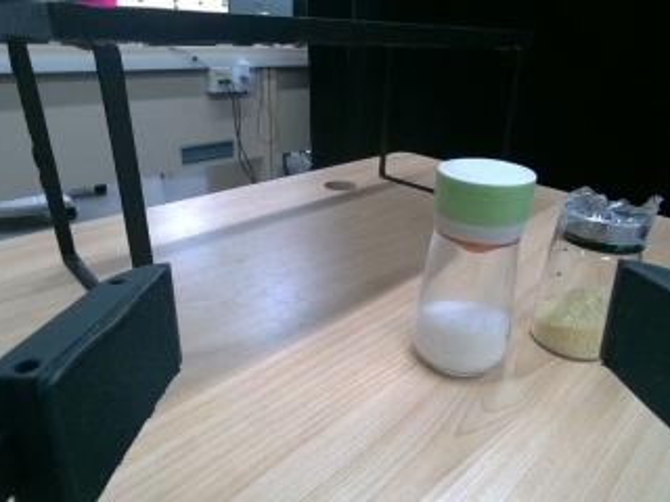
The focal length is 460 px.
Can you see whether point (532, 90) or point (227, 341) is farther from the camera?
Answer: point (532, 90)
Checking: how far is point (227, 341) from point (532, 90)?
Answer: 1146mm
At what distance from the camera does point (5, 21) appear?
Answer: 299mm
how about point (206, 28), is it farther than 180mm from the camera
Yes or no?
Answer: yes
